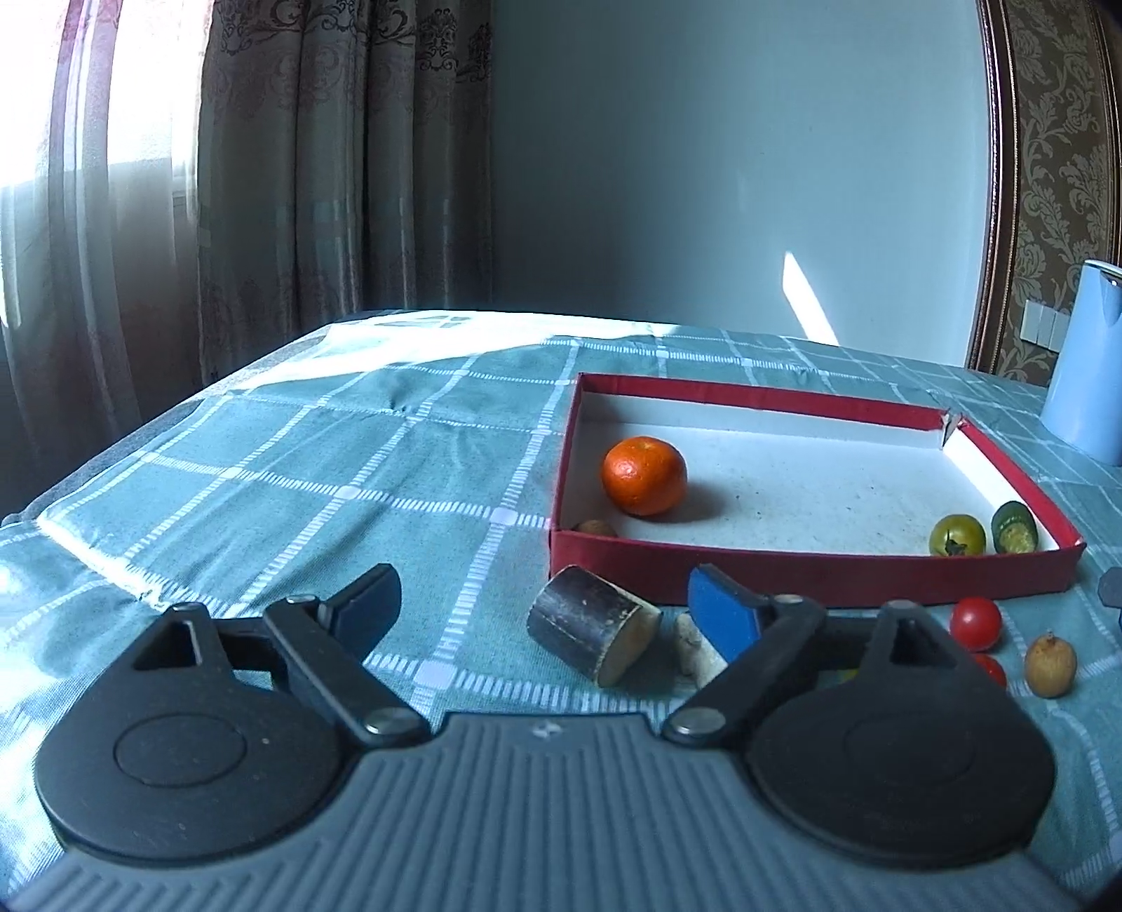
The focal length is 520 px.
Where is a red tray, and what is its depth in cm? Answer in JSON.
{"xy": [807, 569], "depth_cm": 18.6}
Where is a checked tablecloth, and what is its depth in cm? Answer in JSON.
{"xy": [281, 492], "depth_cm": 27.0}
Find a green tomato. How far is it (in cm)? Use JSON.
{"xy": [956, 534], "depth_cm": 20.2}
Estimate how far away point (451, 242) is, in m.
1.200
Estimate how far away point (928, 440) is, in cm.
34.1
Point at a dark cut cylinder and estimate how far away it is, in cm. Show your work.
Pixel: (593, 625)
Endpoints: (563, 662), (617, 587)
Span in pixels = √((617 − 563)² + (662 − 587)²) = 92 px
Real span ≈ 3.1 cm
Distance = focal length × real span ÷ span in pixels = 520 × 3.1 ÷ 92 = 17.5 cm
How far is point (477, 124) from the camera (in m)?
1.166
